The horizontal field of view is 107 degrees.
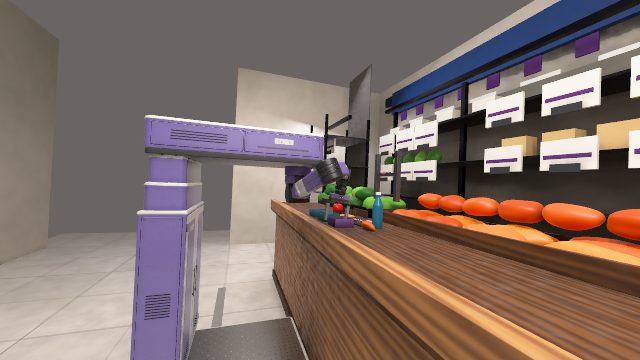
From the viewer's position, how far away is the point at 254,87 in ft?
13.60

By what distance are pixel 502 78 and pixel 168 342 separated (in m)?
3.56

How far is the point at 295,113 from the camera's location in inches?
172.45

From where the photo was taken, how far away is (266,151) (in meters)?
1.07

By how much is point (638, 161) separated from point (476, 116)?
45.86 inches

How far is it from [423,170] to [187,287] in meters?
2.48

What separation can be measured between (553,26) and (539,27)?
0.379 ft

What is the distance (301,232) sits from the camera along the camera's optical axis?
1.45m

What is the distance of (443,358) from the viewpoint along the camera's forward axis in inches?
17.51

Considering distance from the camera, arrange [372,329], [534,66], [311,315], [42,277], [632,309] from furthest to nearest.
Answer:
[42,277] → [534,66] → [311,315] → [372,329] → [632,309]

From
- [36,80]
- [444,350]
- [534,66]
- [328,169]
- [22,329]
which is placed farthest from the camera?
[36,80]

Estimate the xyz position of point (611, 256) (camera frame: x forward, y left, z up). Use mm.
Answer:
(662, -806, -212)

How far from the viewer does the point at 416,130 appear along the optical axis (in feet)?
9.35

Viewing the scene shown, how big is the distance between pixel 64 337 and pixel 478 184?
12.004ft

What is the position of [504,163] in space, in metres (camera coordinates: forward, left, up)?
(1.888, -1.456, 0.130)

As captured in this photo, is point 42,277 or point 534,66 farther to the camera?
point 42,277

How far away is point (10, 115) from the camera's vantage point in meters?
2.78

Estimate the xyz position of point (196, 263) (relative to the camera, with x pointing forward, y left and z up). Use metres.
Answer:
(1.257, 0.649, -0.439)

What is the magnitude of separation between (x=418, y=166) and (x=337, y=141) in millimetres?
1326

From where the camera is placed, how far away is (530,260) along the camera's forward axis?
2.643 feet

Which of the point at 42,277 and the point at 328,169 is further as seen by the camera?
the point at 42,277

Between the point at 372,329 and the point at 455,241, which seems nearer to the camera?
the point at 372,329

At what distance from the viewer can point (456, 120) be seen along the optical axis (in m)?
2.45
